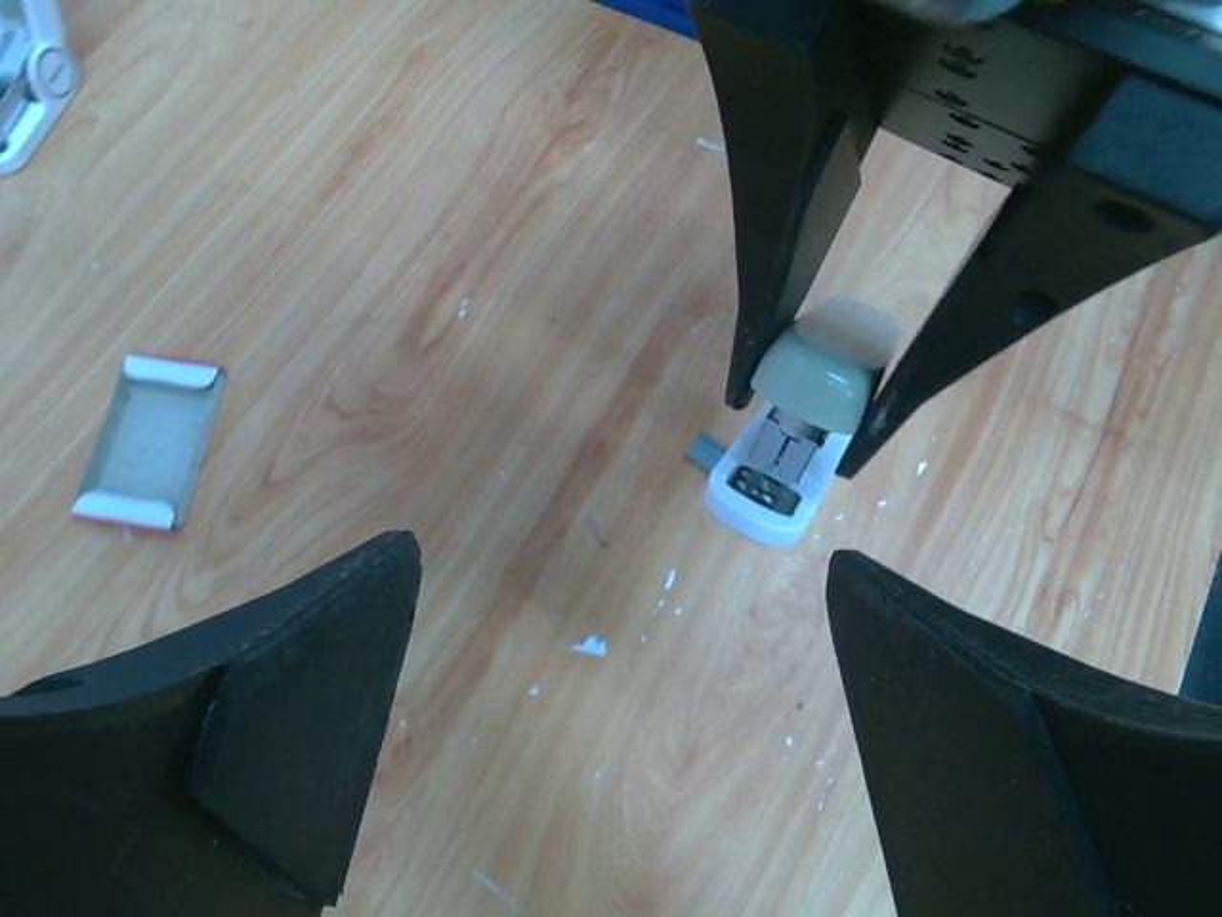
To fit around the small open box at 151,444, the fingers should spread 43 millimetres.
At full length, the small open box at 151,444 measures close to 70 millimetres.
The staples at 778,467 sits 197 millimetres from the camera.
